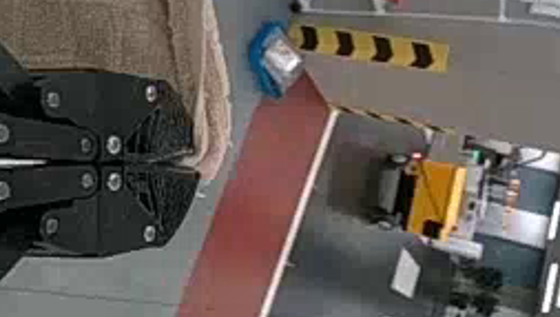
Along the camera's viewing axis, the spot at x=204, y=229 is 2.176 meters out.
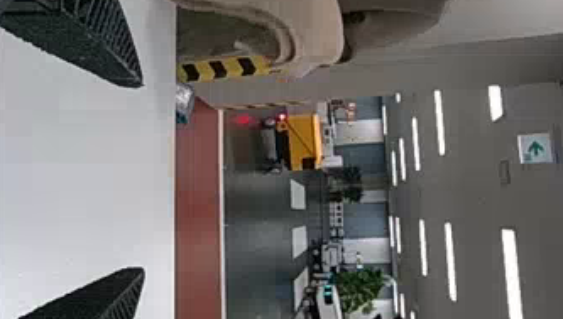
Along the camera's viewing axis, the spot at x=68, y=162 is 0.405 meters out.
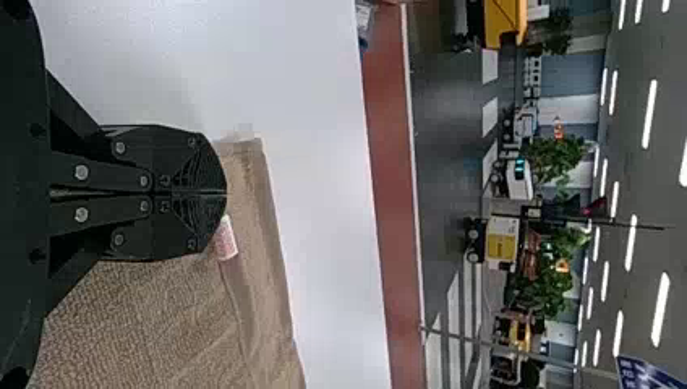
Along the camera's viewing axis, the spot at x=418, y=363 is 3.447 meters out.
